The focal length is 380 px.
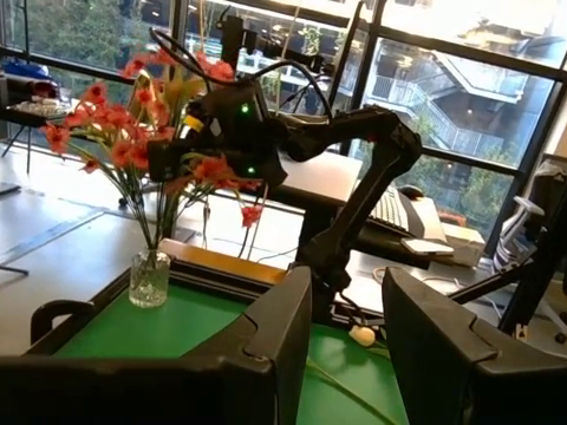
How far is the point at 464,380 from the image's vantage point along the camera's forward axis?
0.06 metres

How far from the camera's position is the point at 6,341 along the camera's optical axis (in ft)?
5.40

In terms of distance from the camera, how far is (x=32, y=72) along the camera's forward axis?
2519mm

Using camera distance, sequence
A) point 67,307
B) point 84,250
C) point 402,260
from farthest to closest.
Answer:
point 84,250 → point 402,260 → point 67,307

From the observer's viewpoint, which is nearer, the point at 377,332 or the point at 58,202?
the point at 377,332

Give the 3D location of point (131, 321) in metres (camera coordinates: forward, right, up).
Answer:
(0.659, -0.253, -0.183)

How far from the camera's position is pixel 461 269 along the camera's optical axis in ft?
10.87

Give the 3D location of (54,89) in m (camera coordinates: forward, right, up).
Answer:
(2.496, -1.419, 0.770)

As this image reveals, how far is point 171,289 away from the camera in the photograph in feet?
2.50

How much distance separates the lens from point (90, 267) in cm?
222.6

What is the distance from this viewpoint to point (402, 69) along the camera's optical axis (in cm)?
326.7

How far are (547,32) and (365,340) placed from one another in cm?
349.0

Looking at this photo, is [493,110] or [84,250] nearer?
[84,250]

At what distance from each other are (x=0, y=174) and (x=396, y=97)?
10.706ft

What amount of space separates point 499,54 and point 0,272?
3793 mm

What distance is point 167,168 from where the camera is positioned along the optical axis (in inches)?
20.69

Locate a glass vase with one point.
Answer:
(148, 280)

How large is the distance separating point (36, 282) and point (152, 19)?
227.4 centimetres
